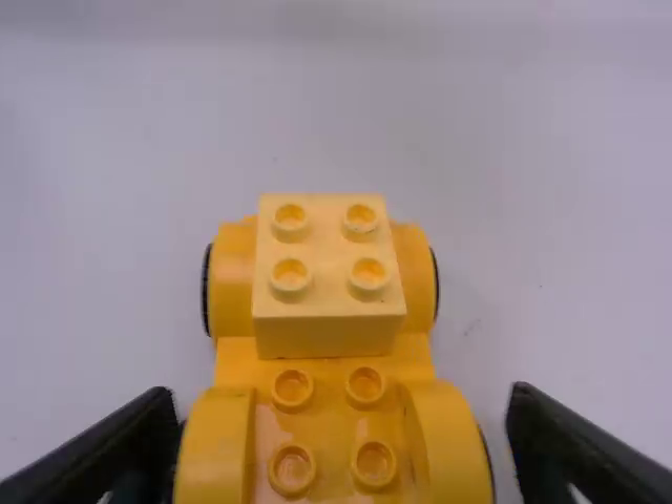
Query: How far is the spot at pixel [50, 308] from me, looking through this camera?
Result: 5 inches
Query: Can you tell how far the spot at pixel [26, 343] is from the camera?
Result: 5 inches
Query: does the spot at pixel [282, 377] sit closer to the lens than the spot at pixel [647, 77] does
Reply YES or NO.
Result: YES
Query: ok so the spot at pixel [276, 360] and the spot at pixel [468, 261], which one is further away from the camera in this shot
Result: the spot at pixel [468, 261]
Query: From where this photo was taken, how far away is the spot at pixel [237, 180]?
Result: 7 inches
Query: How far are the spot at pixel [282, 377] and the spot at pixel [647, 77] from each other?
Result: 12 inches
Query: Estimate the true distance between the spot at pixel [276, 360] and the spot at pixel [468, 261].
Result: 3 inches
